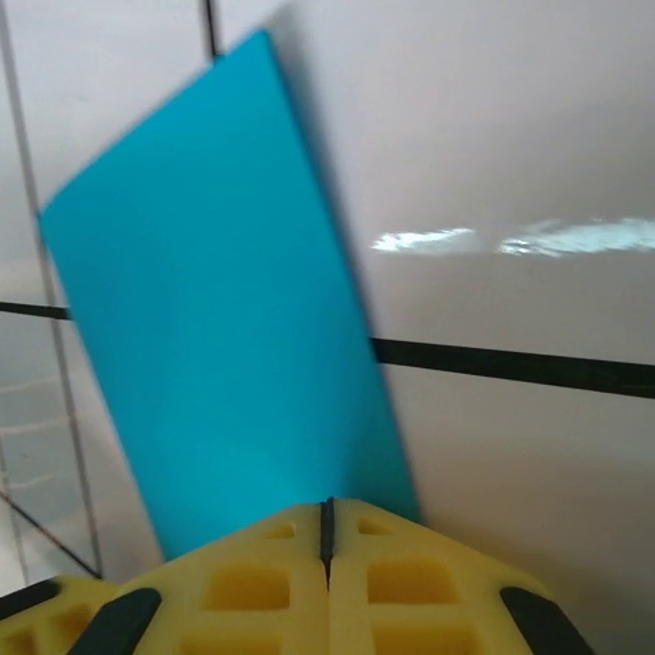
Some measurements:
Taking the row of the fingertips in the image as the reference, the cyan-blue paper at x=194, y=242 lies above it.
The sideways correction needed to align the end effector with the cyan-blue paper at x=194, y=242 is 3 centimetres to the left.
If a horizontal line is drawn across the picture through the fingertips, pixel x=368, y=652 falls below it.
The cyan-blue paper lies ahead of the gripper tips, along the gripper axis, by 4 centimetres.
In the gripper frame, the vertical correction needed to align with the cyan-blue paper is 4 centimetres up.
